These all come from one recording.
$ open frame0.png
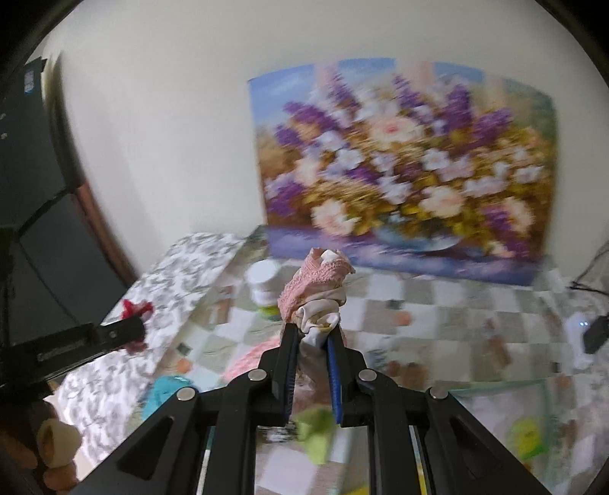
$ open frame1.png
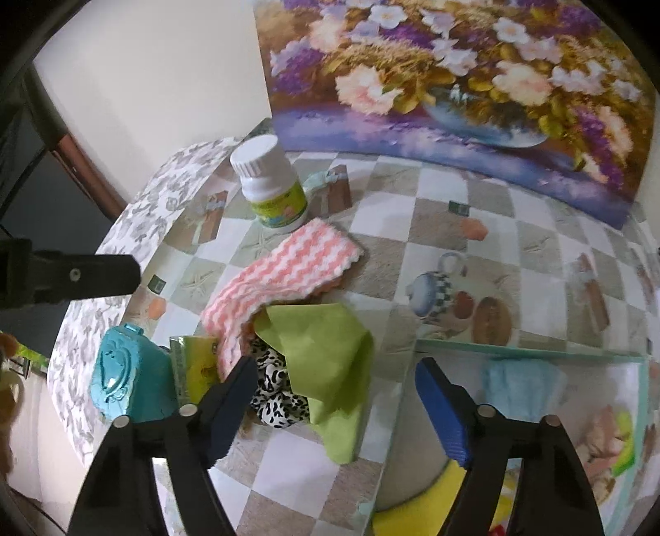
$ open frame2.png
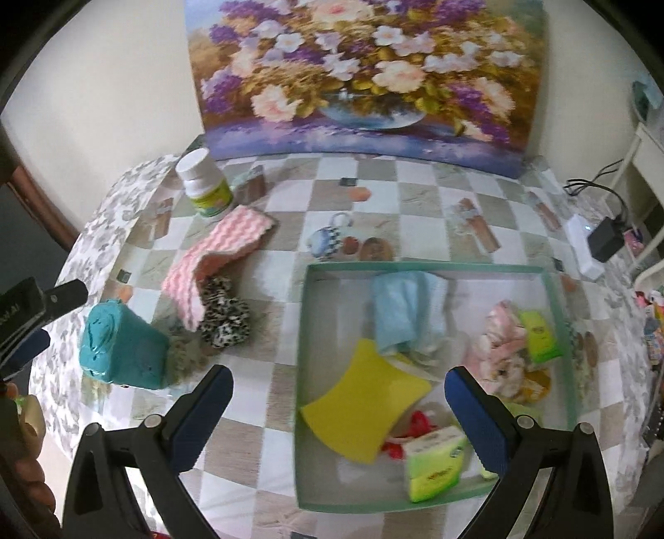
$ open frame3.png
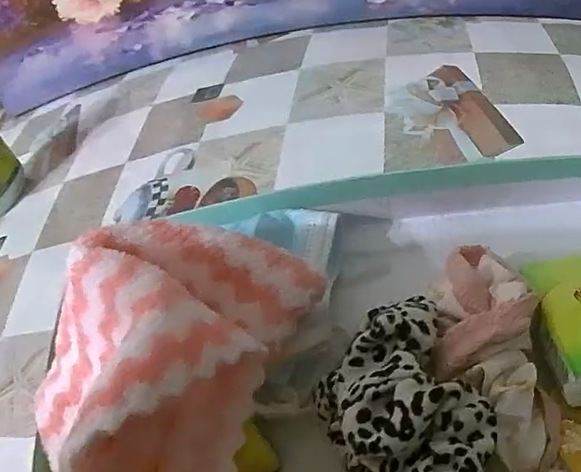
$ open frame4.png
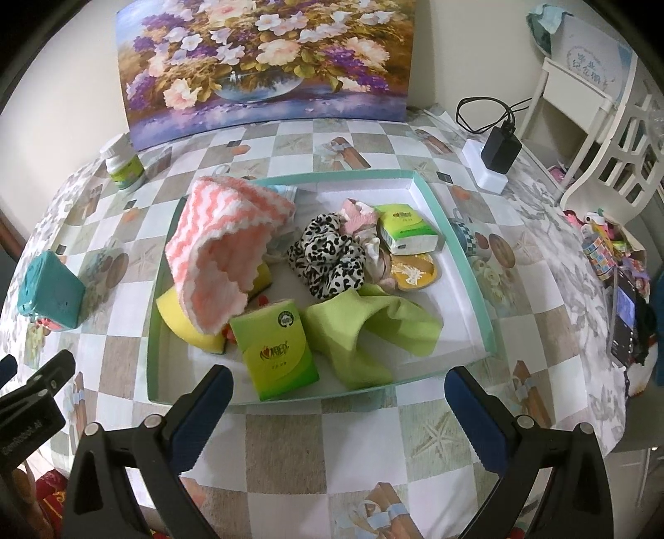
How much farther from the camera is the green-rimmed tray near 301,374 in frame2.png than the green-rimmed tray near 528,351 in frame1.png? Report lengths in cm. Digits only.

7.3

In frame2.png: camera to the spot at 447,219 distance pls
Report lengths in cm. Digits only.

31.0

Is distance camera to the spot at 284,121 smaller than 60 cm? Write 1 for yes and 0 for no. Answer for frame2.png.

1

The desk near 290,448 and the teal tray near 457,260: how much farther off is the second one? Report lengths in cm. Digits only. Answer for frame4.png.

6.6

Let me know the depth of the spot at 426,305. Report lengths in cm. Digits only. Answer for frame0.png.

36.0

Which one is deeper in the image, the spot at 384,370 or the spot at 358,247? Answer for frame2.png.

spot at 358,247

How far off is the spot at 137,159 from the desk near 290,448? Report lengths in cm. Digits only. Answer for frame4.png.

46.9

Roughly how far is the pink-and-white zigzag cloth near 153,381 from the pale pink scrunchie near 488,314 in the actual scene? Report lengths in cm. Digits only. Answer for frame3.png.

11.1

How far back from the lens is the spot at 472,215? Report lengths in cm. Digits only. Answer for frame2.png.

31.2

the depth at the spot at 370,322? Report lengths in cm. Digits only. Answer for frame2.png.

25.3

